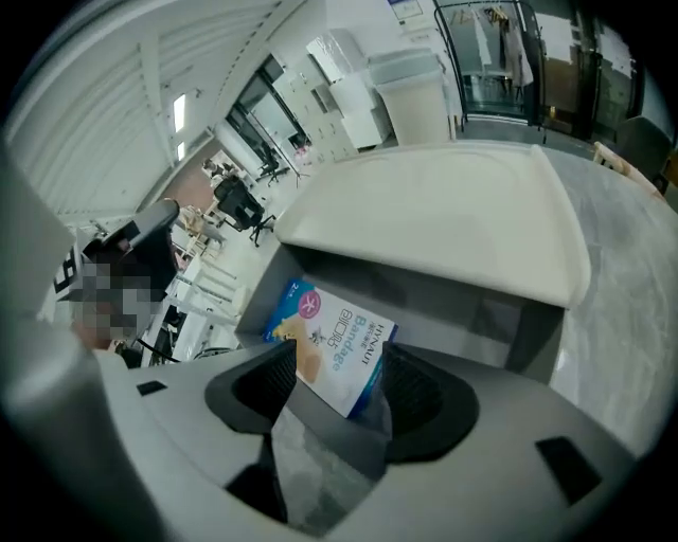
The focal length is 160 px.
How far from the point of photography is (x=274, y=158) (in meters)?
3.585

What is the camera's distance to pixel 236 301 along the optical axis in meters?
1.390

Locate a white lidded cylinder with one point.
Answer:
[418, 91]

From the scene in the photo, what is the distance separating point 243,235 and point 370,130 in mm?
3122

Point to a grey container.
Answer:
(457,307)

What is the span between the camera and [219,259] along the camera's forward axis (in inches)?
129.57

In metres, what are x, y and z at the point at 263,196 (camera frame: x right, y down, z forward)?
(-2.049, -1.896, 3.841)

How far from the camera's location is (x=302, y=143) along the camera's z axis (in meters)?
3.268

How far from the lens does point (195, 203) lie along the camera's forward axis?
4.025 meters

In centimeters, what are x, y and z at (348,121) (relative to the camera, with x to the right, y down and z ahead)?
(10.5, -197.4, 172.0)

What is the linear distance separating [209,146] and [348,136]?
5130 mm

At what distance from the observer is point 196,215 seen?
9.342 feet

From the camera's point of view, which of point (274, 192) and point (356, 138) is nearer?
point (356, 138)

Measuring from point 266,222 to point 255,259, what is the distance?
0.758 meters

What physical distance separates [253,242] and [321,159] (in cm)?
202.2

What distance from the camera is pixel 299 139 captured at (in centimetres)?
318.8

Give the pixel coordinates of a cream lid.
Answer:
(444,222)

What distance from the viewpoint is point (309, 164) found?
2.933 metres

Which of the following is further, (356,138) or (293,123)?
(293,123)
